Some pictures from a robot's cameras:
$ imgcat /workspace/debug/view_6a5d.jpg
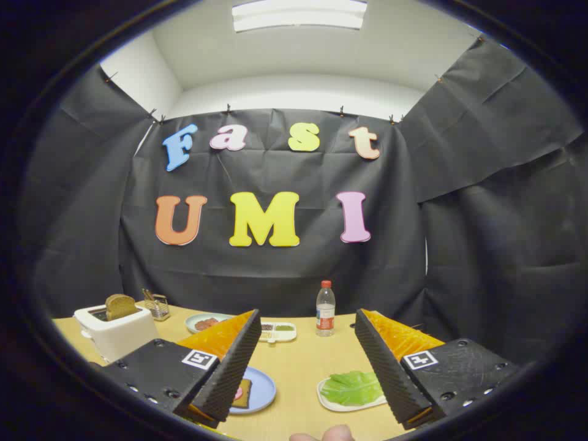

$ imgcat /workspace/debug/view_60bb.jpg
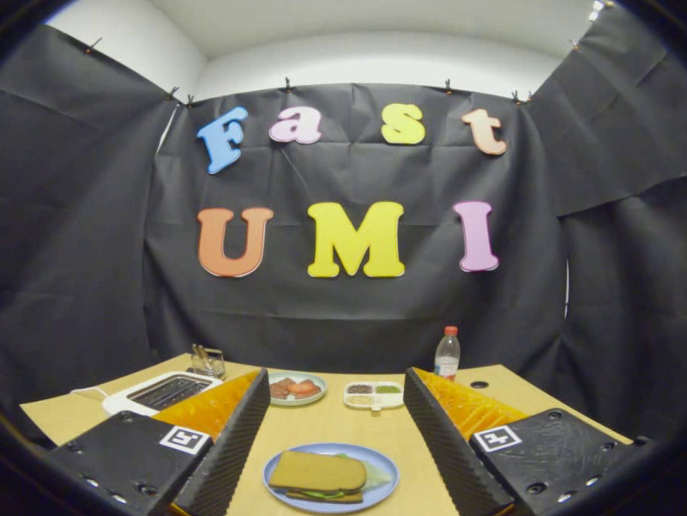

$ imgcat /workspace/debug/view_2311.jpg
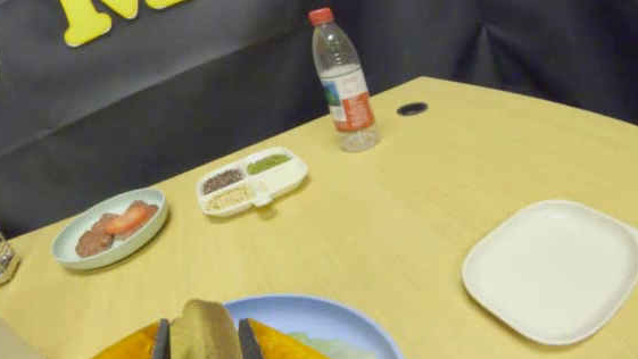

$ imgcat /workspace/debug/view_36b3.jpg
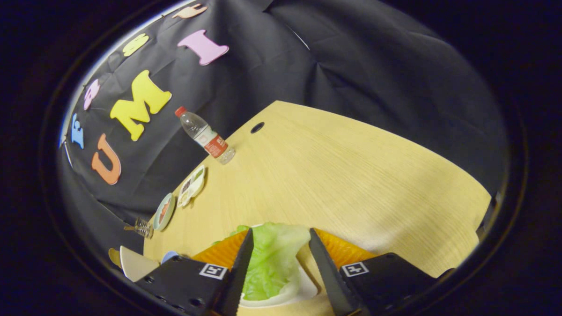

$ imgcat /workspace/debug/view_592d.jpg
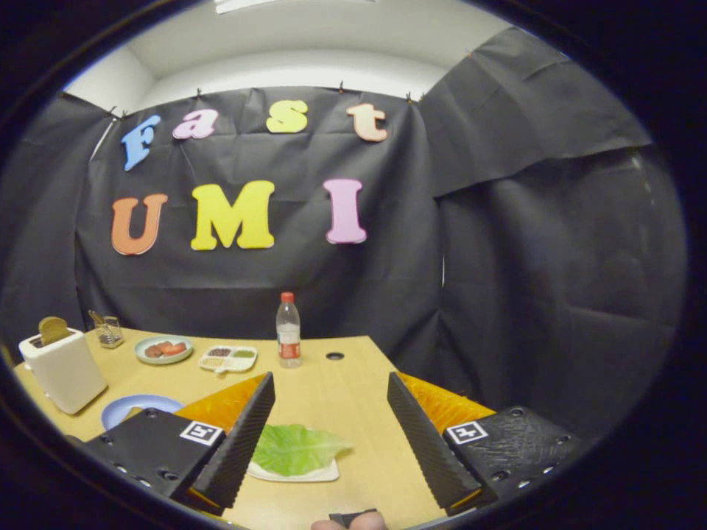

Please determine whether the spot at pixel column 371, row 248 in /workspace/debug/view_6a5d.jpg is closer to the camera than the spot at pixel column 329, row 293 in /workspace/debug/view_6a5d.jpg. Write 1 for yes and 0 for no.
0
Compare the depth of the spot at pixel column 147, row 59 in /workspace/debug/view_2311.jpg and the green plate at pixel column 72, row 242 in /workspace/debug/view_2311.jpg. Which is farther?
The spot at pixel column 147, row 59 in /workspace/debug/view_2311.jpg
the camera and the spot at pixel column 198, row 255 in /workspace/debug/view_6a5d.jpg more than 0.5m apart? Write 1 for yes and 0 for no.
1
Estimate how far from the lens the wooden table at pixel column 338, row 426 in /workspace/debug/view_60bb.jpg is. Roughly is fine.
0.50m
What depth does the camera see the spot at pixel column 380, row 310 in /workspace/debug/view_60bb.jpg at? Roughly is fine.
0.99m
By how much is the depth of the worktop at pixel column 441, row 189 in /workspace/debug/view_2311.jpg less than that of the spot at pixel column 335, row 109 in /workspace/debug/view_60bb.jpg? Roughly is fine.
0.68m
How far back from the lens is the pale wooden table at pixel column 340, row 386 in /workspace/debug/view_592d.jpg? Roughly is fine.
0.47m
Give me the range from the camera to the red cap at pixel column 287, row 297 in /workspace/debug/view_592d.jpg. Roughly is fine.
0.58m
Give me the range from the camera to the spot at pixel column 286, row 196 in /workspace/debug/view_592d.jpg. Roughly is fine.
0.92m
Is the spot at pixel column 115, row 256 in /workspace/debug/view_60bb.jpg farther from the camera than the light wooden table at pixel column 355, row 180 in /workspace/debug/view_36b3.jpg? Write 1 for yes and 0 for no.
1
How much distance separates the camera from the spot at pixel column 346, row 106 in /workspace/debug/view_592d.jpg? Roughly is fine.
0.97m
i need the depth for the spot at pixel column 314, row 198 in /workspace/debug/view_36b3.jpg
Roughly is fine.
0.19m
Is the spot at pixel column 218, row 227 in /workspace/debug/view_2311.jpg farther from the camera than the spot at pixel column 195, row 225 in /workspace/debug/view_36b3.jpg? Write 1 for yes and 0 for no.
1
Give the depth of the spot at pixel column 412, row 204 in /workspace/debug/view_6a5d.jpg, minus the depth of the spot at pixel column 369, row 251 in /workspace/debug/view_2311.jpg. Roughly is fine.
0.66m
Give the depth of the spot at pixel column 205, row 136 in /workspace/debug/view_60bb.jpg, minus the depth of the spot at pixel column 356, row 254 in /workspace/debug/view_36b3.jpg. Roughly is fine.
0.99m
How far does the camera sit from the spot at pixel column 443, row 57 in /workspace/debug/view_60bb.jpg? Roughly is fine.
1.13m
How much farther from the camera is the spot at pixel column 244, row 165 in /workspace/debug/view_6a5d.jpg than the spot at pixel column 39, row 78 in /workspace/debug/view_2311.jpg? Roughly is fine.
0.47m
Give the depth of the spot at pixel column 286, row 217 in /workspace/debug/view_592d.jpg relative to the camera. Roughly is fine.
0.92m
